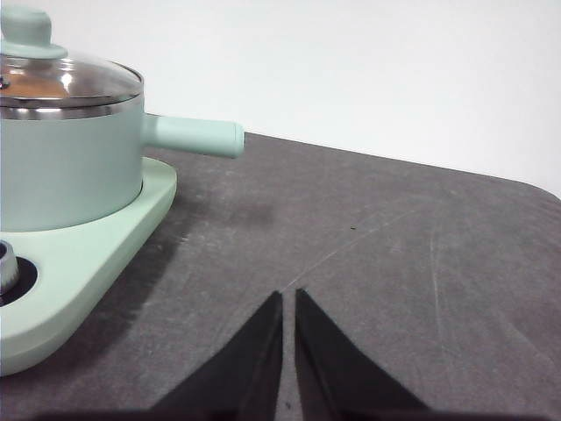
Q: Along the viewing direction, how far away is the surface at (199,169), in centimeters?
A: ~54.4 cm
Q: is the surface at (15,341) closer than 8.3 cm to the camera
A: No
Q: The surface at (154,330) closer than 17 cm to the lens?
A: No
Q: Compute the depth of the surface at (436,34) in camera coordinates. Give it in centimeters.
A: ~64.3 cm
